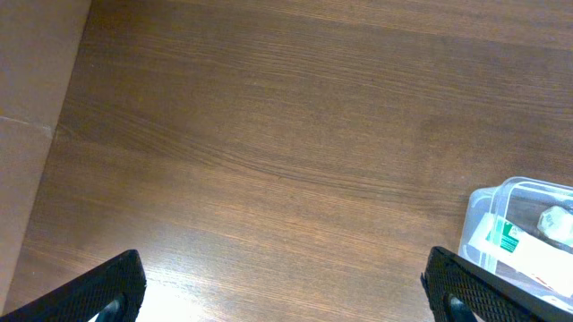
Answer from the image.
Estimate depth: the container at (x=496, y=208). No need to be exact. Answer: ~338 mm
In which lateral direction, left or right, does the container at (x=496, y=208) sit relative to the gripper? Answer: Right
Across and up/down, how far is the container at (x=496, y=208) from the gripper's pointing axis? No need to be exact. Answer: Right by 245 mm, then down by 126 mm
